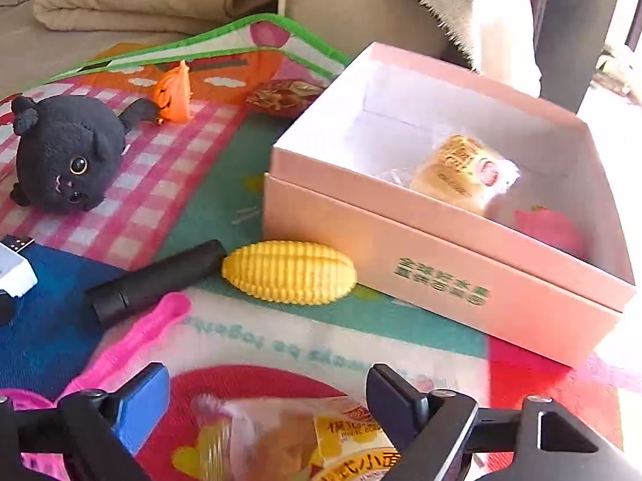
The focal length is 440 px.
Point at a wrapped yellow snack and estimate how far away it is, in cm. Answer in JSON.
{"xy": [459, 172], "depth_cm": 24.5}
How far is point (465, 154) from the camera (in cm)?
25.4
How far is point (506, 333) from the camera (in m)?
0.206
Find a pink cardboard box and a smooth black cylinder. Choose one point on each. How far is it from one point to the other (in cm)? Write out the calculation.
Pink cardboard box: pixel (446, 254), depth ≈ 19.3 cm
Smooth black cylinder: pixel (158, 279), depth ≈ 21.2 cm
Gap across the image ≈ 13.9 cm
Depth gap = 21.2 − 19.3 = 1.9 cm
Total distance = √(gap across the image² + depth gap²) = √(13.9² + 1.9²) = 14.0 cm
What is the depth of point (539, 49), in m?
0.723
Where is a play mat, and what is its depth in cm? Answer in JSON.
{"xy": [318, 335], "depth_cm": 21.5}
